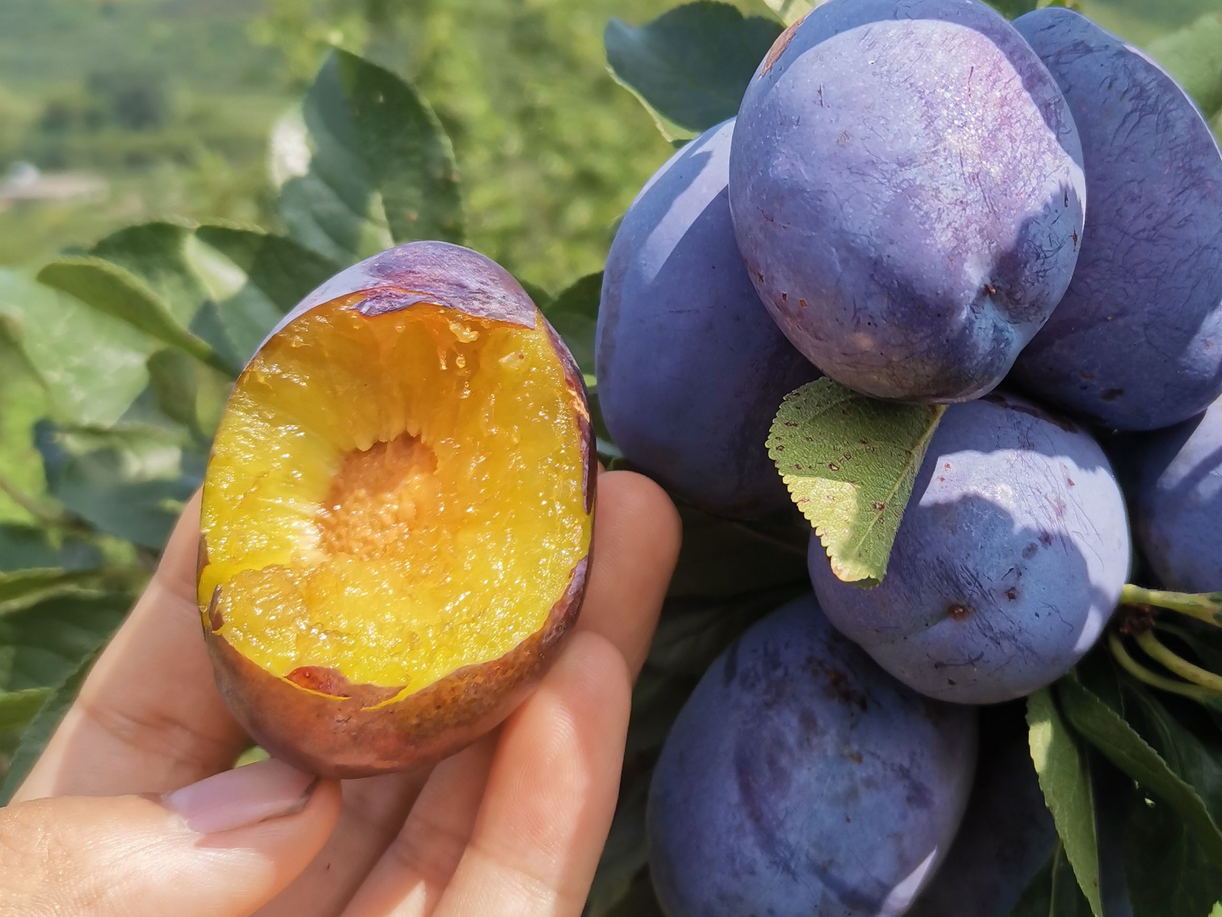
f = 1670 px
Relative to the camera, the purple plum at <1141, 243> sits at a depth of 7.1 in.
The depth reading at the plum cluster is 7.1 in.
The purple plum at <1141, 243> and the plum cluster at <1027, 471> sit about 1.1 in from each other.
